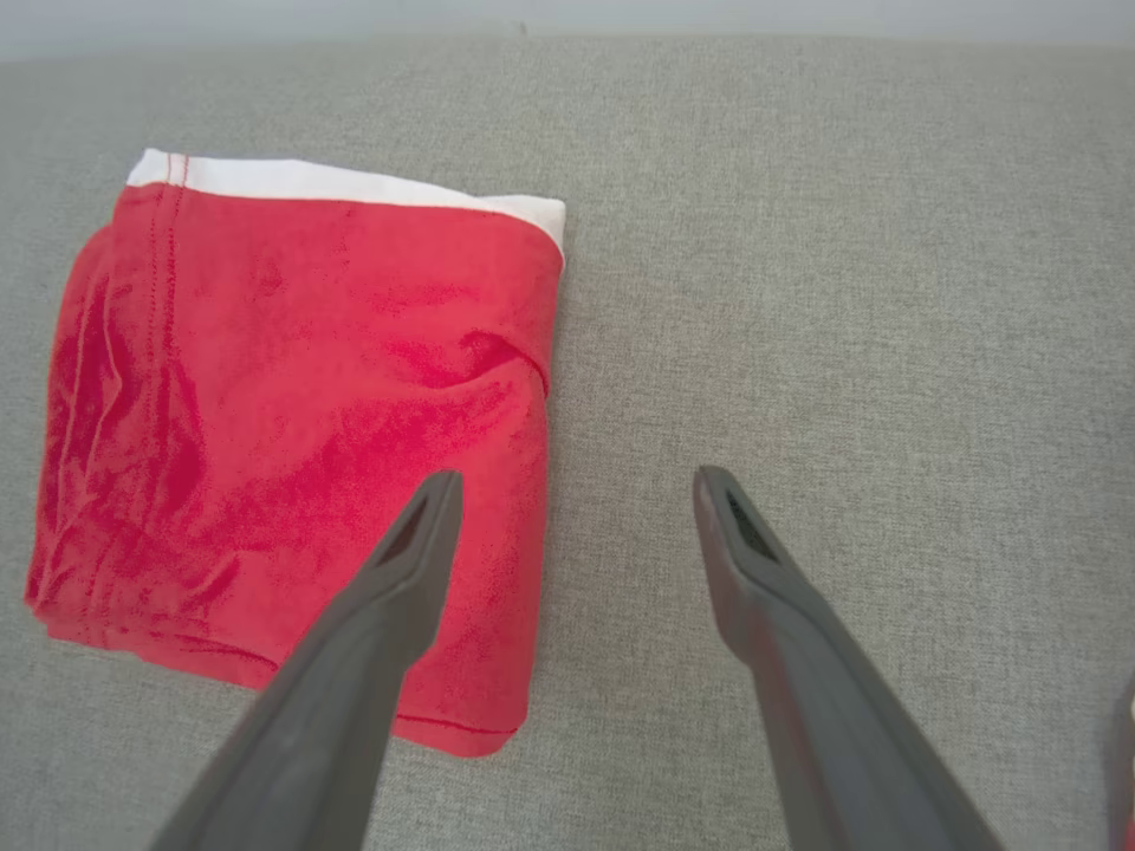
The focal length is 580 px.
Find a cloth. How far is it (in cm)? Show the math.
Location: (304, 332)
Opposite edges: (48, 422), (546, 477)
Apparent size = sqrt((546 - 48)**2 + (477 - 422)**2) = 501 px
True size ~ 16.5 cm
Distance = focal length * true size / apparent size = 580 * 16.5 / 501 = 19.1 cm
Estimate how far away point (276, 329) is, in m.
0.187
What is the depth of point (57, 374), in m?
0.185
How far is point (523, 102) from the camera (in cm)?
27.6
